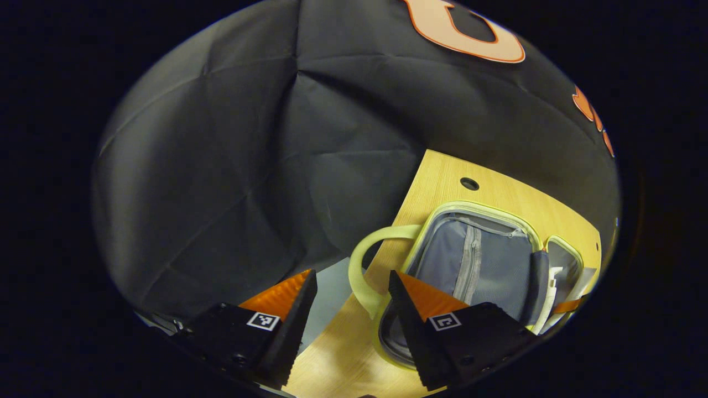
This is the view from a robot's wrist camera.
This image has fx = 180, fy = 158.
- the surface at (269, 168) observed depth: 19 in
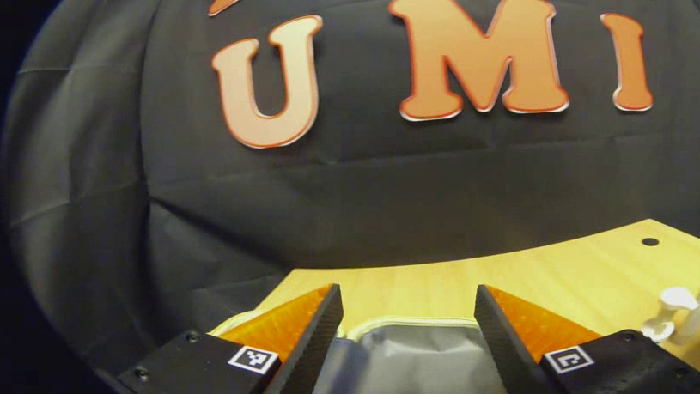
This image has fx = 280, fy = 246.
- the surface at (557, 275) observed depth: 18 in
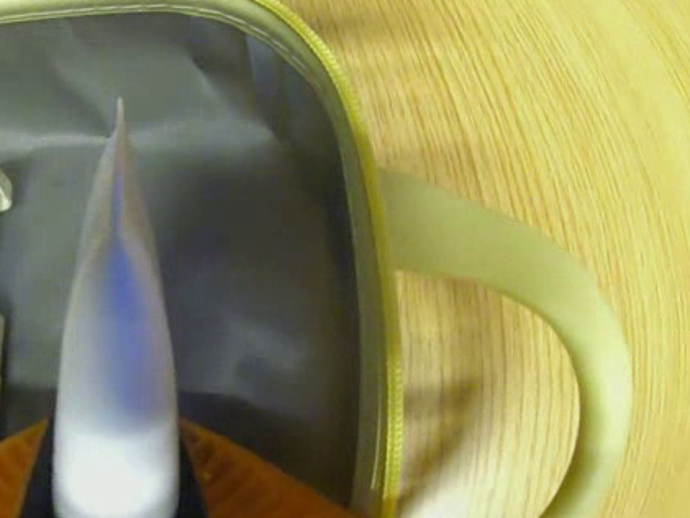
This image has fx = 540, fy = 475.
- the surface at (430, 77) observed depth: 8 in
